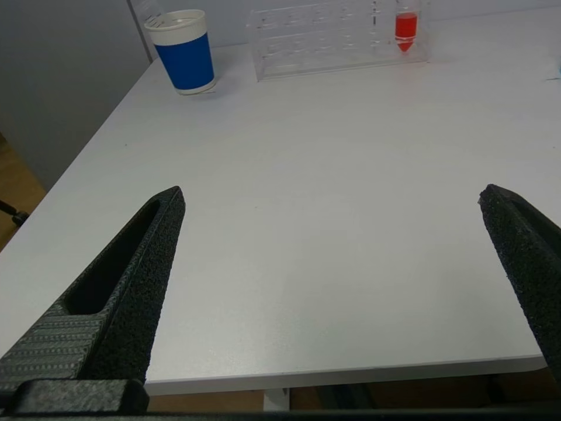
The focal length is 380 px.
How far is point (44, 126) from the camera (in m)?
0.88
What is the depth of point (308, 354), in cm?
22.2
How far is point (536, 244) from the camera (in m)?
0.09
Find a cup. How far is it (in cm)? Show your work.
Location: (178, 31)
Edge pixels: (159, 56), (210, 48)
Size in pixels = √((210 - 159)² + (56 - 48)²) = 52 px
Physical size ≈ 6.7 cm
Distance = focal length · physical size / size in pixels = 380 · 6.7 / 52 = 49.0 cm
